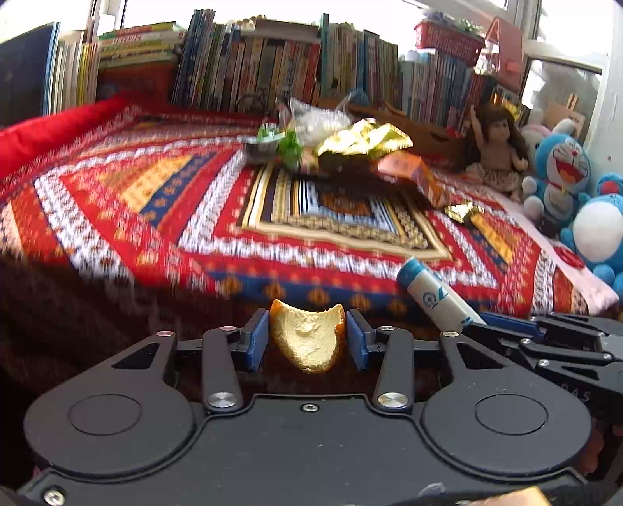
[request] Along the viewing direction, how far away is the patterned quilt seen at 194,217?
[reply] 259 millimeters
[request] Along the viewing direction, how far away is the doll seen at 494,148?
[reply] 632 millimeters
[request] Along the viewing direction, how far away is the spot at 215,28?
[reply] 538 millimeters
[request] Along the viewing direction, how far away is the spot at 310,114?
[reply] 388 millimeters
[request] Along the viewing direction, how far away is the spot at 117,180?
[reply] 290 millimeters
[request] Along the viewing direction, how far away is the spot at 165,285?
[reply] 191 millimeters
